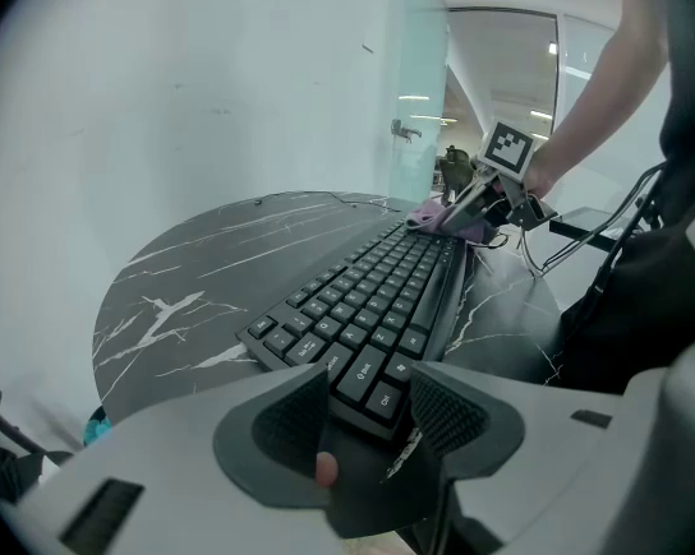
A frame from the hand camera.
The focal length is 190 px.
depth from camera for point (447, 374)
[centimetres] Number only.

8.6

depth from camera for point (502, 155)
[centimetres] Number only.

17.1

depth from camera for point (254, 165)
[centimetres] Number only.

54.9

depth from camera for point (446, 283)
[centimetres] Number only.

19.2

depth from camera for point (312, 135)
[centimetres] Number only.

64.3

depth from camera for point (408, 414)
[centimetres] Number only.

9.7

